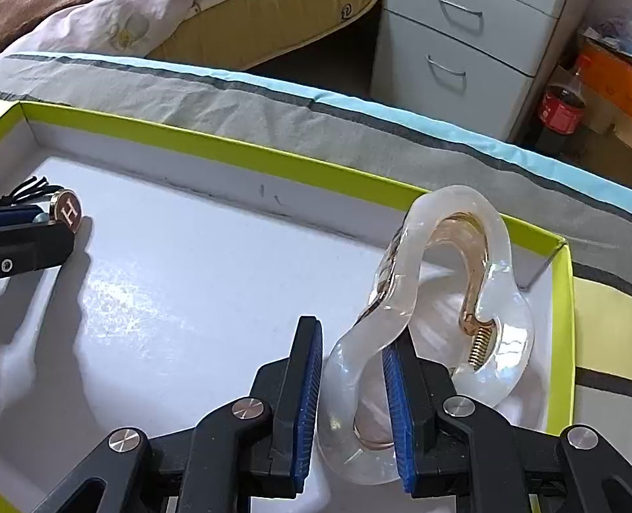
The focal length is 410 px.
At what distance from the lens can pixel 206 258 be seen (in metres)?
0.158

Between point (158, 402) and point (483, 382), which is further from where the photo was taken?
point (158, 402)

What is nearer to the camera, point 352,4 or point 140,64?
point 140,64

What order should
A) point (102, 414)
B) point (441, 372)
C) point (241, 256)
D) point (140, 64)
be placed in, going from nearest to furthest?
point (441, 372), point (102, 414), point (241, 256), point (140, 64)

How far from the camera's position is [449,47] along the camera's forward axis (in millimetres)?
756

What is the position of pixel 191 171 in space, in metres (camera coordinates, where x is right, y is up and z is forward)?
(-0.054, 0.036, 0.167)

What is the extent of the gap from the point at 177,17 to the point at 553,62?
2.550 feet

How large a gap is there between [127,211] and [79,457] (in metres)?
0.107

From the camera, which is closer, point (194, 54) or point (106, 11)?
point (106, 11)

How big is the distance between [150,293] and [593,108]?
101.6 cm

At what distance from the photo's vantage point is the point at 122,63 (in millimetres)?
242

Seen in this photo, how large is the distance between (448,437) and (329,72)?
3.659 feet

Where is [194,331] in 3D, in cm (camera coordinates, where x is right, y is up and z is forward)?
(-4.4, -2.7, 14.2)

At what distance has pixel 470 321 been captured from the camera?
111 millimetres

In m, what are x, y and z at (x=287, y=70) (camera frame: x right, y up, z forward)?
(-0.085, 0.504, 1.023)

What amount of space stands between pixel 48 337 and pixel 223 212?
0.304 ft

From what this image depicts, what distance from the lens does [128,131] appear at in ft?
0.534

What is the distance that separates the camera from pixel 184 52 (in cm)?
58.9

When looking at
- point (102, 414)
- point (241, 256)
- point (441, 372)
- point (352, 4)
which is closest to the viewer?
point (441, 372)

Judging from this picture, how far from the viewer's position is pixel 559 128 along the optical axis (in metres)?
0.770

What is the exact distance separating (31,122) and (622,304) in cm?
32.3

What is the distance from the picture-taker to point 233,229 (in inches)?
6.54

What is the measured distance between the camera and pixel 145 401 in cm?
12.7
